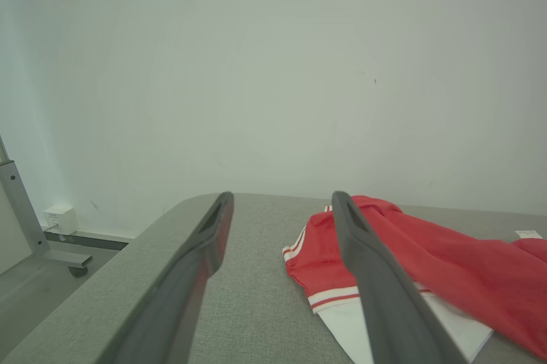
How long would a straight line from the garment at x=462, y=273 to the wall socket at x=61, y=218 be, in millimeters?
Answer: 1088 mm.
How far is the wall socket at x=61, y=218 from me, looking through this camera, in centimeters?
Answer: 80.2 cm.
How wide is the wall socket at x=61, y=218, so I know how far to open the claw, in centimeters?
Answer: 10.1 cm.
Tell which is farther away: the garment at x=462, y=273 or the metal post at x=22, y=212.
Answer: The metal post.
